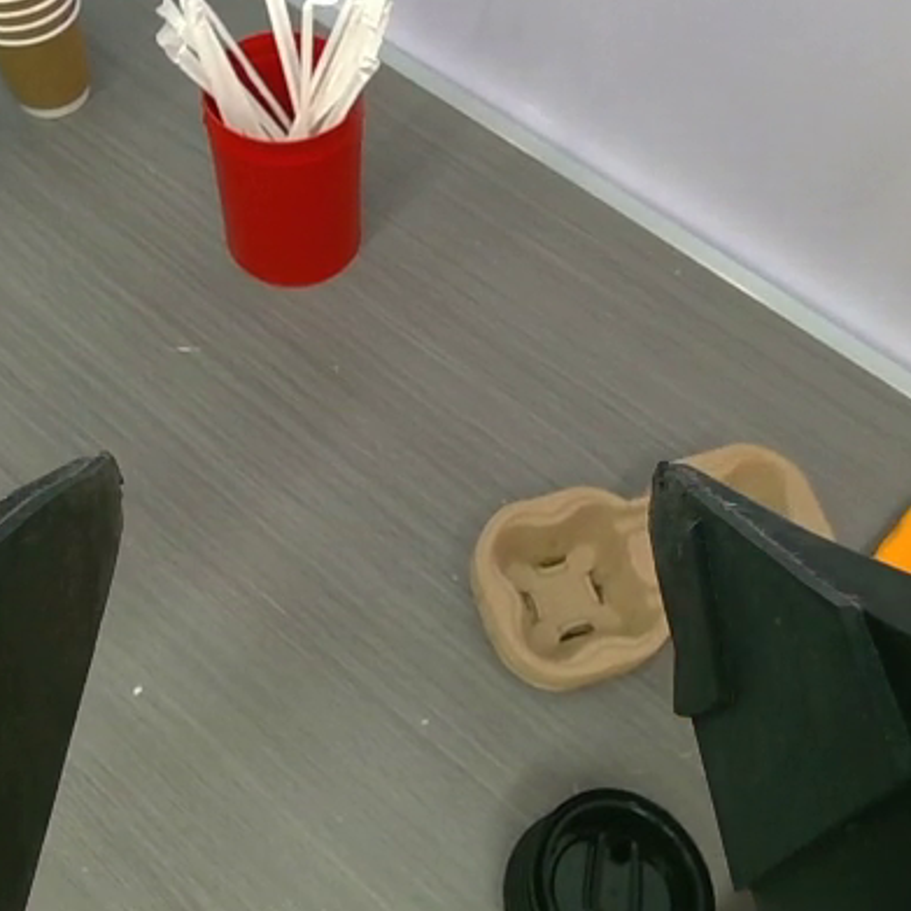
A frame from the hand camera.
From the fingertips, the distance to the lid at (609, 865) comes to 39.6 cm.
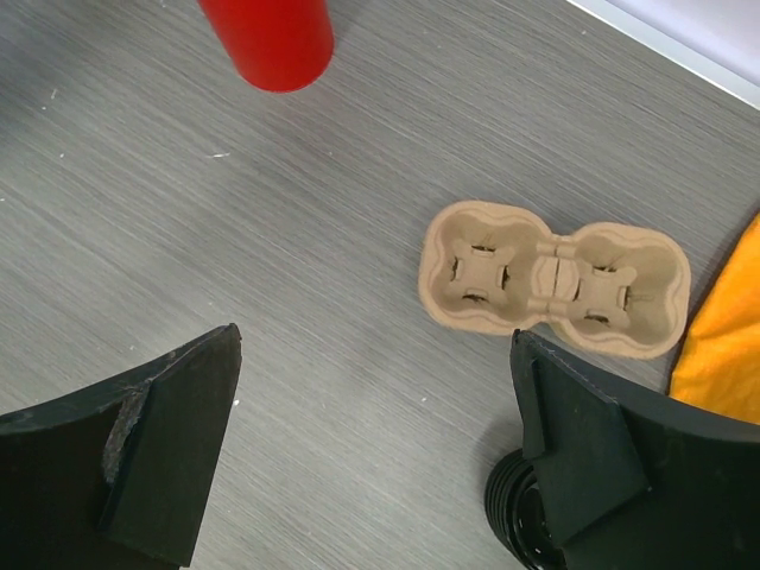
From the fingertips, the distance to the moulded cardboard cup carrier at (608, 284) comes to 33.2 cm.
